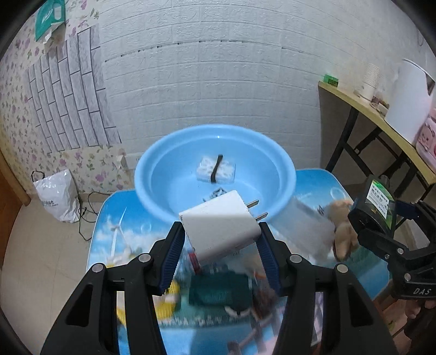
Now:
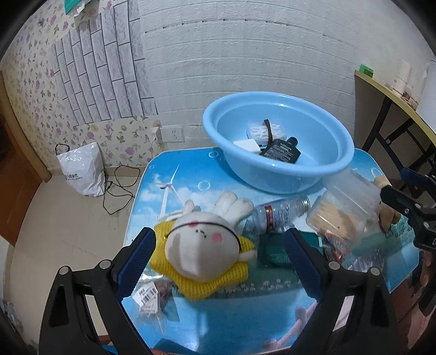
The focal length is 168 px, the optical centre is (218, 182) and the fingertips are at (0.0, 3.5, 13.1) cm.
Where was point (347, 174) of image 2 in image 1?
[292, 208]
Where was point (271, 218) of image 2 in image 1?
[197, 263]
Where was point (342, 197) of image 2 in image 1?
[285, 233]
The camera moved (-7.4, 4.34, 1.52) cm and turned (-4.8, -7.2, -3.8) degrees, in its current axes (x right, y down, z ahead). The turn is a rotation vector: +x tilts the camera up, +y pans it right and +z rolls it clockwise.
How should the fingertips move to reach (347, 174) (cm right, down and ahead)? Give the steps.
Match in image 1: (292, 208)
Lens distortion: too large to triangulate
Estimated depth ~ 22.9 cm
Right of the camera ~ 22.5 cm
Down from the camera ~ -1.4 cm
From the fingertips = (right, down, depth) - fingertips = (22.5, -1.4, 22.9) - (0.0, 3.5, 13.1) = (22.5, -4.9, 9.8) cm
Between the fingers? no
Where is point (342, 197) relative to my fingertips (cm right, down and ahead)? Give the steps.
Match in image 1: (285, 233)
Lens distortion: too large to triangulate
Estimated depth ~ 22.1 cm
Right of the camera ~ 20.3 cm
Down from the camera ~ 2.5 cm
From the fingertips = (right, down, depth) - fingertips = (20.3, 2.5, 22.1) - (0.0, 3.5, 13.1) = (20.3, -1.0, 9.0) cm
Between the fingers? no
